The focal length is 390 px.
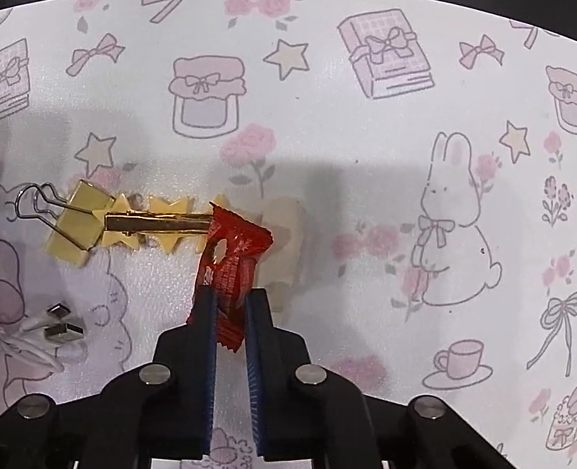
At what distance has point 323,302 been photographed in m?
0.16

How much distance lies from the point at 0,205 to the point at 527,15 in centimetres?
30.1

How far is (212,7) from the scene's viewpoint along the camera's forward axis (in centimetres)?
16.0

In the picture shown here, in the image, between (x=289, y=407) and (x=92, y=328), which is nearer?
(x=289, y=407)

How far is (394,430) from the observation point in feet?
0.24

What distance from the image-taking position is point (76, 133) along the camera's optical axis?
0.508ft

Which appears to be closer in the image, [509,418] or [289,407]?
[289,407]

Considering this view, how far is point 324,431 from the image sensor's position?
2.74 inches

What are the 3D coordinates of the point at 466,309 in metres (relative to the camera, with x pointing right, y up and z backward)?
(0.081, -0.034, -0.163)

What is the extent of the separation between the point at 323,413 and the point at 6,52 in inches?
8.59

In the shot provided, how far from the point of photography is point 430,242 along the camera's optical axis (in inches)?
6.42

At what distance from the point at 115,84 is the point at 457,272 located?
0.571ft

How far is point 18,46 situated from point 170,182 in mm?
118

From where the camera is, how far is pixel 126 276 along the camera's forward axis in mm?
155

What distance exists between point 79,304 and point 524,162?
0.714ft

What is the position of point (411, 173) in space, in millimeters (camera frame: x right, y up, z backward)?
(54, 25, -163)

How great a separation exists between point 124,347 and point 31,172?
0.301ft

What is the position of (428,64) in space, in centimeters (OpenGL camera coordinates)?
(6.8, 7.7, -16.5)

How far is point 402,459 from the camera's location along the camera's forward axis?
0.07 meters

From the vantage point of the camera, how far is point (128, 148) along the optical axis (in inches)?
6.15
